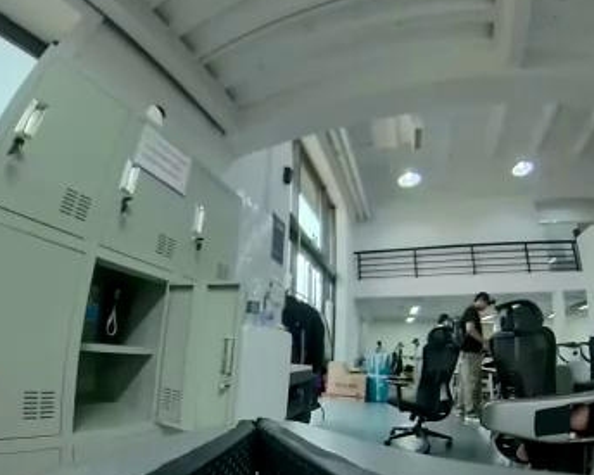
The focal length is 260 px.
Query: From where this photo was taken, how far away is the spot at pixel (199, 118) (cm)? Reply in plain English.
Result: The spot at pixel (199, 118) sits about 171 cm away.
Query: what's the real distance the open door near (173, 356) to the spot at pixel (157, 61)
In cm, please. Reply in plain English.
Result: 164 cm
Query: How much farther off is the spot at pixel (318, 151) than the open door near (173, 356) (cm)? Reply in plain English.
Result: That's about 432 cm.
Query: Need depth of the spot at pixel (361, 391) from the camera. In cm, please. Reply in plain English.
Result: Estimated at 388 cm.
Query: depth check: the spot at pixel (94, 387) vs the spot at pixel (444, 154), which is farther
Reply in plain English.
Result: The spot at pixel (444, 154) sits farther back.
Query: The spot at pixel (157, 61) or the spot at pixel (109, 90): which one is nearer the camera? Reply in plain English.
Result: The spot at pixel (109, 90).
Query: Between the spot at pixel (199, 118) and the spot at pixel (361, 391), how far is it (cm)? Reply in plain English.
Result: I get 437 cm.
